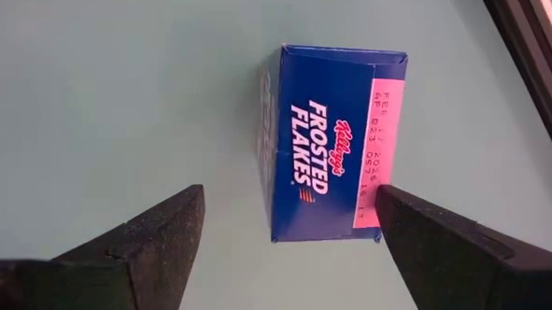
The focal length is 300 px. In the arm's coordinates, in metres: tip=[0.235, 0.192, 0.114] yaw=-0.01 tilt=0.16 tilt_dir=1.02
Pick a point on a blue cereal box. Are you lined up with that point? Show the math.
Blue cereal box: at (331, 87)
Going straight down, the gripper lands at: (291, 197)
Gap right in the picture ~ 0.013 m
Gap up in the picture ~ 0.039 m
Picture right, in the arm's axes = (cos(yaw), sin(yaw)) = (cos(-0.01), sin(-0.01)) = (1.000, -0.010)
Picture up, in the arm's axes = (-sin(yaw), cos(yaw)) = (0.010, 1.000)
Move = gap right * picture right + gap up * picture up = 0.013 * (1.000, -0.010) + 0.039 * (0.010, 1.000) = (0.013, 0.039) m
New position = tip + move = (0.235, 0.192) + (0.013, 0.039) = (0.248, 0.231) m
Distance to move = sqrt(0.013**2 + 0.039**2) = 0.041 m
Lined up (within 0.02 m)? 0.041 >= 0.02, so no
